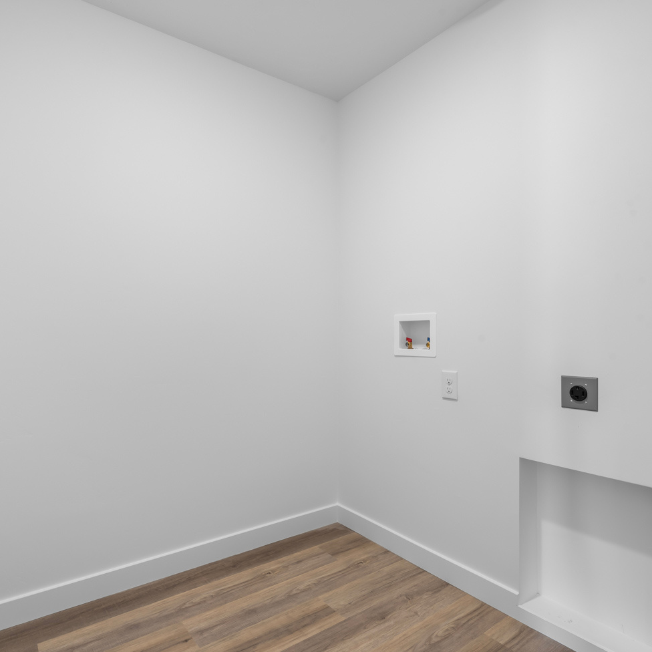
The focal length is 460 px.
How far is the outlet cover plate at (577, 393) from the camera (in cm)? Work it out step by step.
Edge pixels: (561, 393), (597, 393)
Real size ≈ 12.3 cm
Size in the image = 597 − 561 = 36 px
Depth = focal length × real size ÷ size in the image = 460 × 12.3 ÷ 36 = 157.2 cm
